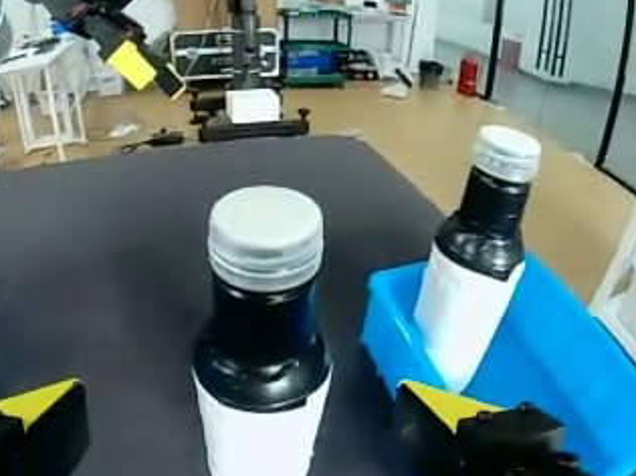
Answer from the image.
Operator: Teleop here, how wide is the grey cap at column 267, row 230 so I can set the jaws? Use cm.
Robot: ~3.7 cm.
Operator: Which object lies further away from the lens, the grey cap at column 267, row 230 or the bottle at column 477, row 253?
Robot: The bottle.
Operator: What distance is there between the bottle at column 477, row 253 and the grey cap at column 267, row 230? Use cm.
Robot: ~15.6 cm.
